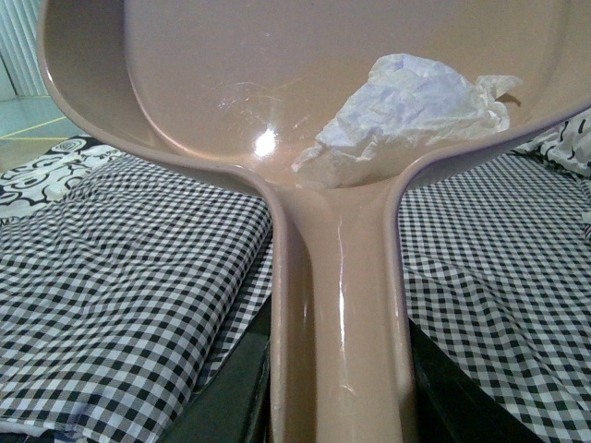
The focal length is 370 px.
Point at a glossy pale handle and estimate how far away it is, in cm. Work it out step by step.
Position in the image: (339, 371)
Edge pixels: (275, 318), (405, 311)
Span in the image = sqrt((405 - 275)^2 + (318 - 311)^2) = 130 px
True span: about 2.7 cm
Distance = focal length * true span / span in the image = 370 * 2.7 / 130 = 7.7 cm
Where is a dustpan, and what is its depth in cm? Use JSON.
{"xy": [216, 91], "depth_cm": 17.7}
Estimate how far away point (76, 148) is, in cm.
124.3
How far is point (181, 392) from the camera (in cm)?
41.0
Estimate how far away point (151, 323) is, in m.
0.445
